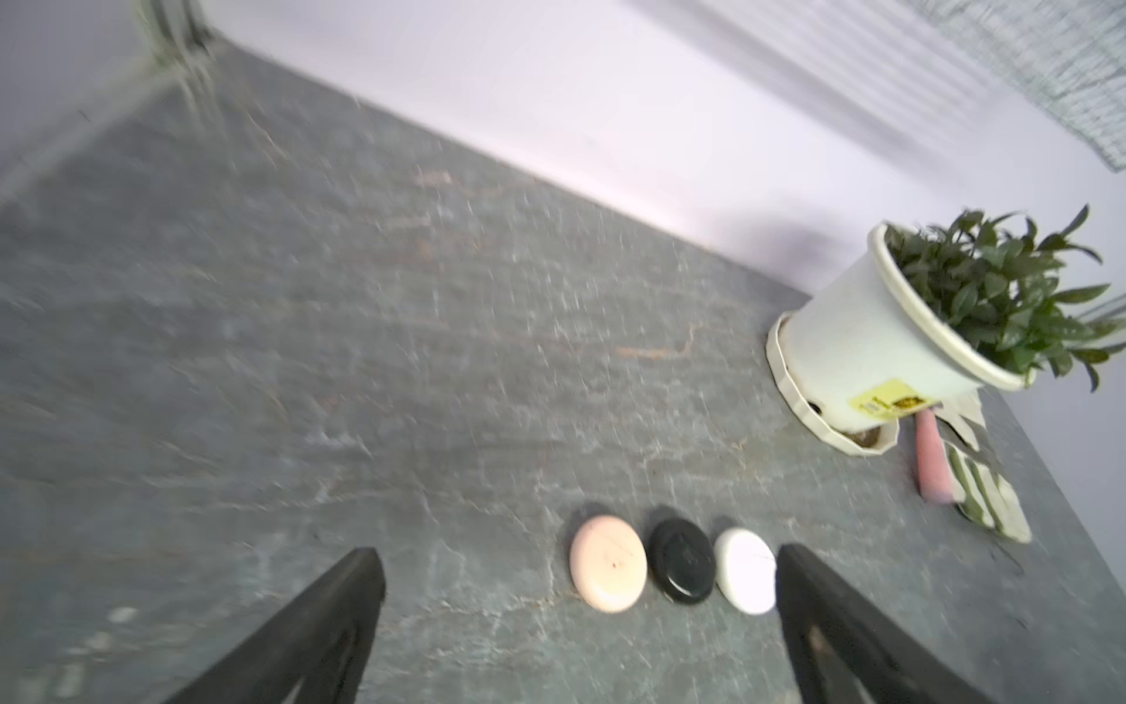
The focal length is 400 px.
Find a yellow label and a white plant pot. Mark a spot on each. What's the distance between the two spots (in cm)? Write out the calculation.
Yellow label: at (893, 399), depth ≈ 35.8 cm
White plant pot: at (877, 360), depth ≈ 34.4 cm
Offset in the image plane ≈ 4.2 cm
Depth offset = 35.8 − 34.4 = 1.4 cm
Distance = √(offset in the image plane² + depth offset²) = √(4.2² + 1.4²) = 4.4 cm
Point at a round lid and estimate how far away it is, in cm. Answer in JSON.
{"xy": [682, 558], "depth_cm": 25.8}
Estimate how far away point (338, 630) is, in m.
0.079
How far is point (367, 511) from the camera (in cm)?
22.0
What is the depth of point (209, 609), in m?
0.177
